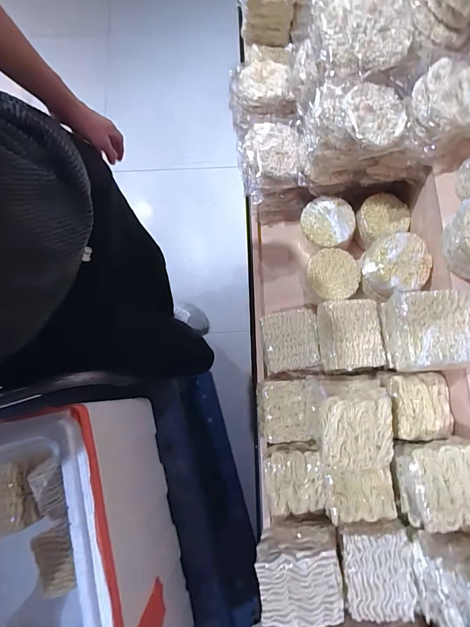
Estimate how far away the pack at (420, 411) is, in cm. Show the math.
Endpoints: (378, 375), (451, 435)
Physical size: about 16.9 cm
Size in pixels = sqrt((451 - 378)^2 + (435 - 375)^2) = 94 px
Focal length: about 340 px
Distance = focal length * physical size / size in pixels = 340 * 16.9 / 94 = 61.1 cm
